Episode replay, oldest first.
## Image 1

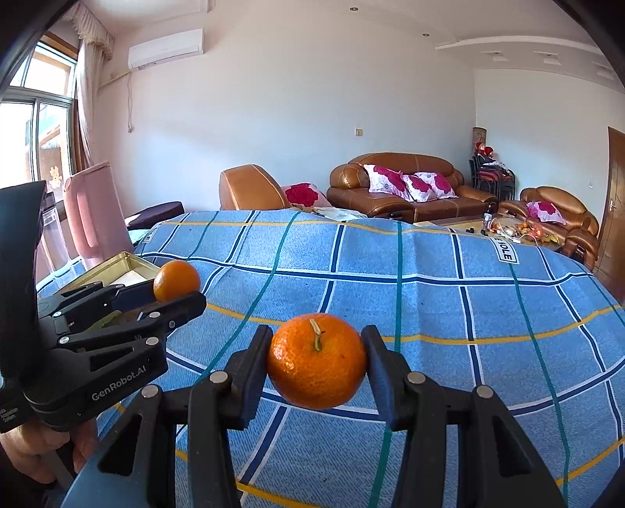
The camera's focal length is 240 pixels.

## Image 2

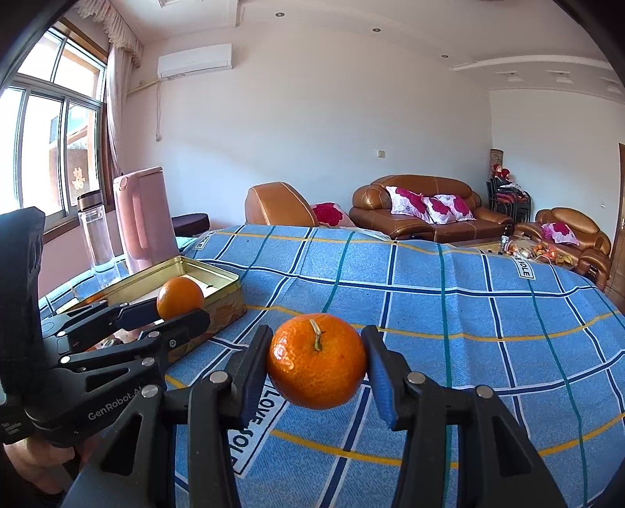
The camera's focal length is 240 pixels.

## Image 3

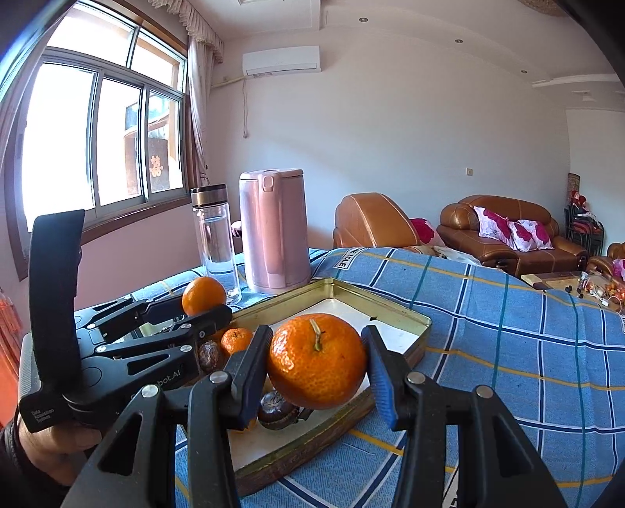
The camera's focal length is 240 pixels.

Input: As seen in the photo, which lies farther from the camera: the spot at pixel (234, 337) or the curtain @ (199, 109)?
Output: the curtain @ (199, 109)
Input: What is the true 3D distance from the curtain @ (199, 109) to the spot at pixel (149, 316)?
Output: roughly 2.30 m
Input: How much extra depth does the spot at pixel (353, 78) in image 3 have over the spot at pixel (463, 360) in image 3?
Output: roughly 1.66 m
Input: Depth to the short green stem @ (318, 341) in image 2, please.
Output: roughly 0.09 m
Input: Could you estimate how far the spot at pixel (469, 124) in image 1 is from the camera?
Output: roughly 2.94 m
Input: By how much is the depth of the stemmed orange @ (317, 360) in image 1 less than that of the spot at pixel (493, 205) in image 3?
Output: 2.00 m
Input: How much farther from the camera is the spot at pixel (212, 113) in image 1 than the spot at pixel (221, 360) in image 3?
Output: 1.61 m
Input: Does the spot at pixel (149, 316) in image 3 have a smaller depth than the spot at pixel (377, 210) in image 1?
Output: yep
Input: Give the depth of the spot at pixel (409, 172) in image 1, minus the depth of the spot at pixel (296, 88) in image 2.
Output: 0.49 m
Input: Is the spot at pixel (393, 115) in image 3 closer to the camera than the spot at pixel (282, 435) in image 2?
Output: nope
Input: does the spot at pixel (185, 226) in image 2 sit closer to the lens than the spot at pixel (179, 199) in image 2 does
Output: yep
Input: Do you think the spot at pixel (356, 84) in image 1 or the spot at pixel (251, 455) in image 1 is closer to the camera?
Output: the spot at pixel (251, 455) in image 1
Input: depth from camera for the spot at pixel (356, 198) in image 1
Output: roughly 2.12 m
